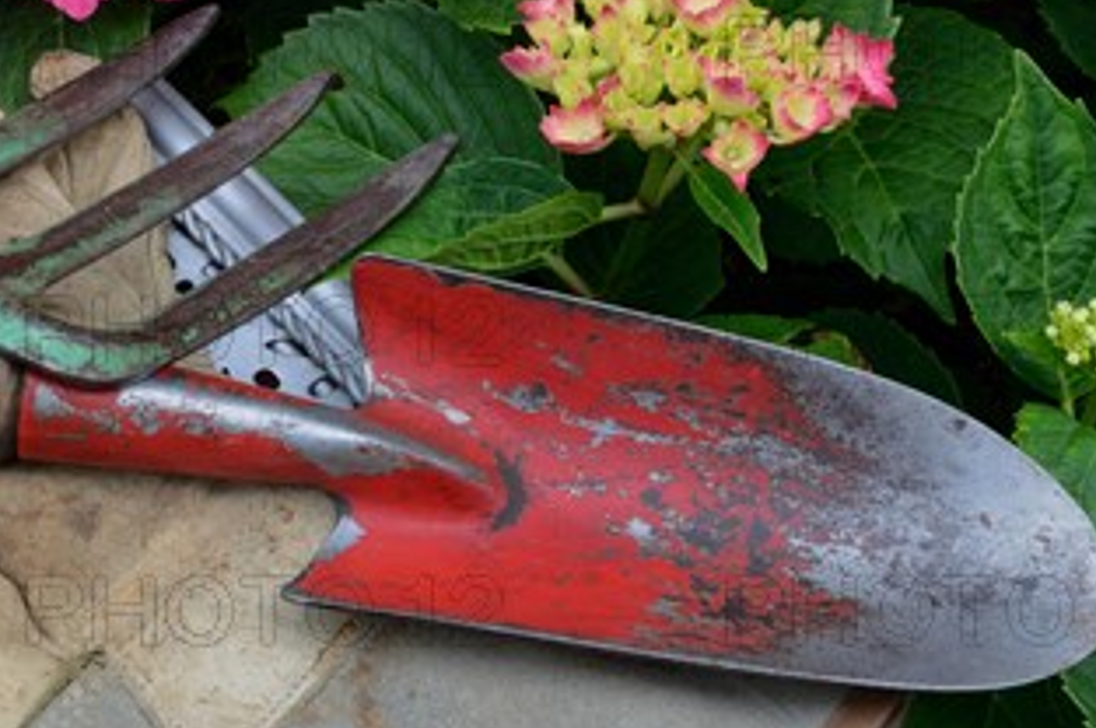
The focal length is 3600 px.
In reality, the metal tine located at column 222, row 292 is 10 mm wide.
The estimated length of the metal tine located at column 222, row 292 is 93 mm.
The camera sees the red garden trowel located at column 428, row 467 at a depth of 690 mm.
